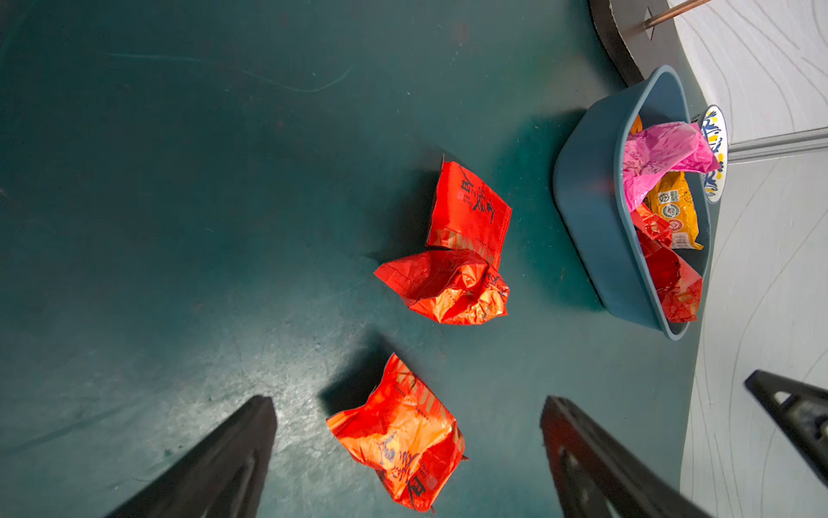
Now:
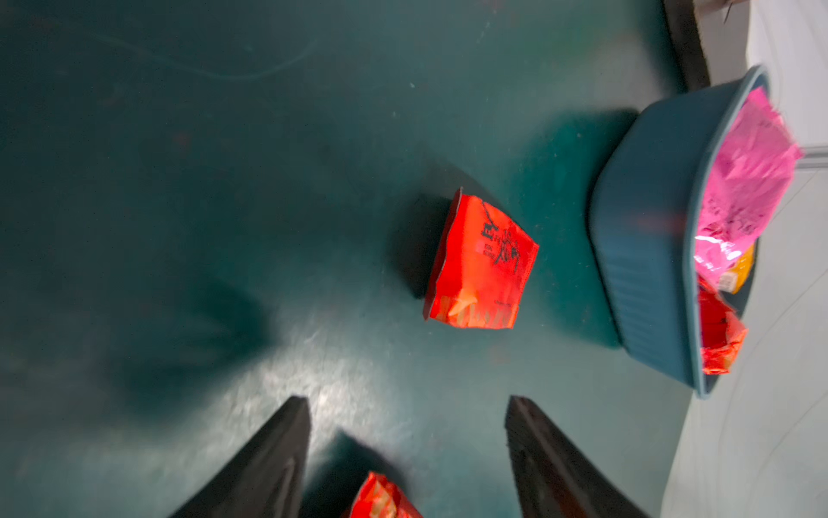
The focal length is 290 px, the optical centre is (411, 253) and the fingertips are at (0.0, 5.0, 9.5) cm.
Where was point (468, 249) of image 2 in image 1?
[452, 196]
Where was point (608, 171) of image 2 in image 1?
[562, 152]
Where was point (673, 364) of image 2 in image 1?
[641, 309]
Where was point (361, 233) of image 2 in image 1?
[378, 191]
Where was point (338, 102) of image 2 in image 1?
[364, 104]
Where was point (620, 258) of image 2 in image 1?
[579, 217]
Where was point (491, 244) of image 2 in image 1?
[469, 195]
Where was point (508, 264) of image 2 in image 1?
[485, 214]
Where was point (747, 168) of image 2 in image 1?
[664, 141]
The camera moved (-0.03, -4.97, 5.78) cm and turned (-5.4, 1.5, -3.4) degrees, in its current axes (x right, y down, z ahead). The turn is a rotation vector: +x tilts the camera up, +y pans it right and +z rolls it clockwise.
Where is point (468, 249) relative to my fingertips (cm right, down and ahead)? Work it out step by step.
Same point in image 1: (452, 196)
Lens distortion: small
Without the rotation = (452, 196) rotated by (5.4, -1.5, 3.4) degrees = (449, 170)
Shift in y = 170 - 249 = -79 px
Pixels from centre = 170 - 253 = -83 px
Depth = (focal length * move down - pixels from centre * move ahead) / shift = (290 * (-4.97) - (-83) * 5.78) / (-79) = (-1441.3 - (-479.74)) / (-79) = -961.56 / (-79) = 12.2 cm
Right of the camera = (x - centre x) * depth / focal length = (468 - 411) * 12.2 / 290 = 2.4 cm
Down from the camera = (y - centre y) * depth / focal length = (249 - 253) * 12.2 / 290 = -0.2 cm
Offset = (right, down, depth) - fingertips = (2.4, -0.2, 12.2) - (0.0, 5.0, 9.5) = (2.4, -5.2, 2.7) cm
Would the fingertips close on that exact spot? no
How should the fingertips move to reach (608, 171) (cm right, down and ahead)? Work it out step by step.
Same point in image 1: (562, 152)
Lens distortion: small
Without the rotation = (562, 152) rotated by (5.4, -1.5, 3.4) degrees = (564, 131)
Shift in x = 564 - 608 = -44 px
Pixels from centre = 564 - 411 = 153 px
Depth = (focal length * move right - pixels from centre * move ahead) / shift = (290 * (-0.03) - 153 * 5.78) / (-44) = (-8.7 - 884.34) / (-44) = -893.04 / (-44) = 20.3 cm
Right of the camera ~ 13.8 cm
Down from the camera ~ -5.4 cm
Offset = (right, down, depth) - fingertips = (13.8, -5.4, 20.3) - (0.0, 5.0, 9.5) = (13.8, -10.4, 10.8) cm
Would the fingertips close on that exact spot? no
